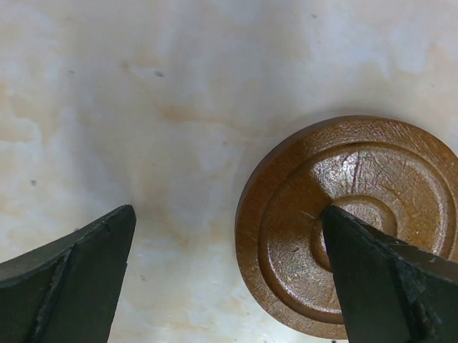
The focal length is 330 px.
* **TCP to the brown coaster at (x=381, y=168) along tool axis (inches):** 0.4
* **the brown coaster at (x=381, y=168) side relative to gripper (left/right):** right
